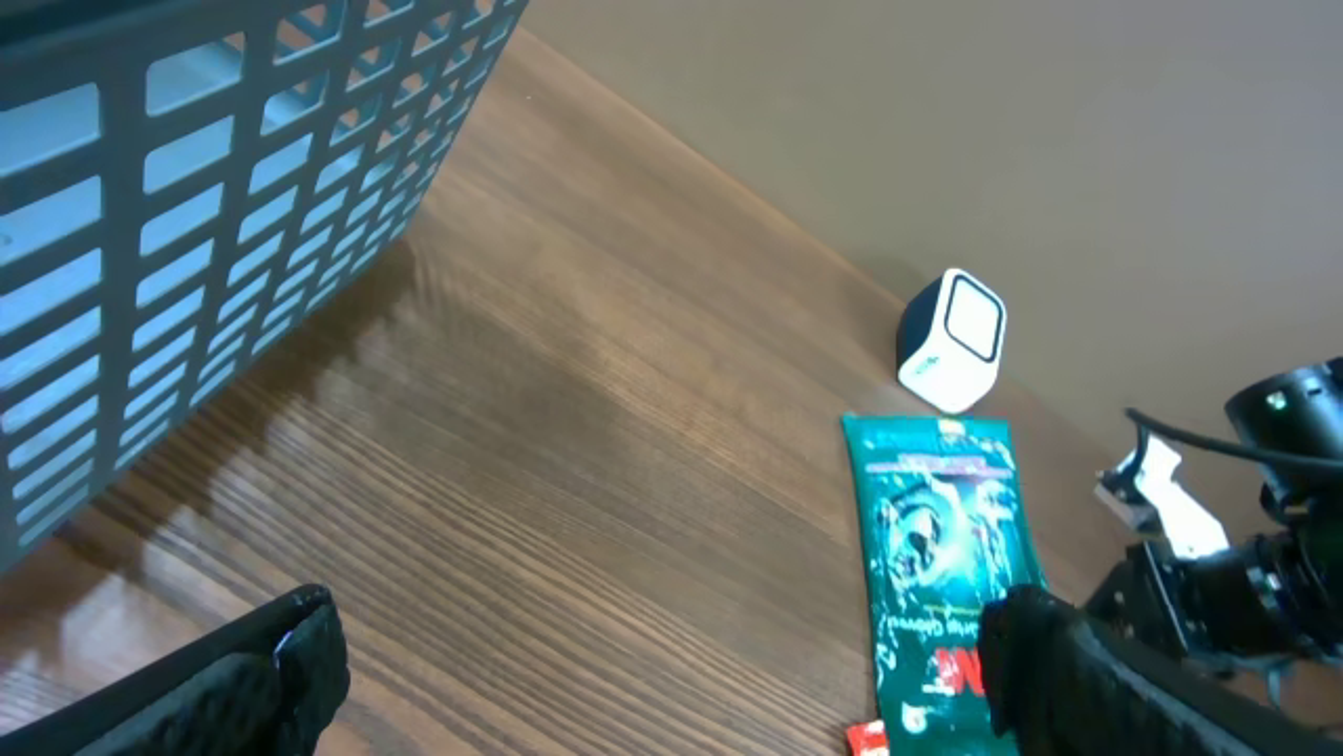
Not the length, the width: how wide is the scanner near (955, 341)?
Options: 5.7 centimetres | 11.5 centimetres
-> 11.5 centimetres
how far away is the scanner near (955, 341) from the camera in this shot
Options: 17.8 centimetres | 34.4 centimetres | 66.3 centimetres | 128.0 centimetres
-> 66.3 centimetres
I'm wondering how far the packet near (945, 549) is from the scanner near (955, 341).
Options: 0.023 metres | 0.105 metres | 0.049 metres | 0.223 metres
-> 0.223 metres
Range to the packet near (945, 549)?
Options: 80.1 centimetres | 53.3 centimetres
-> 53.3 centimetres
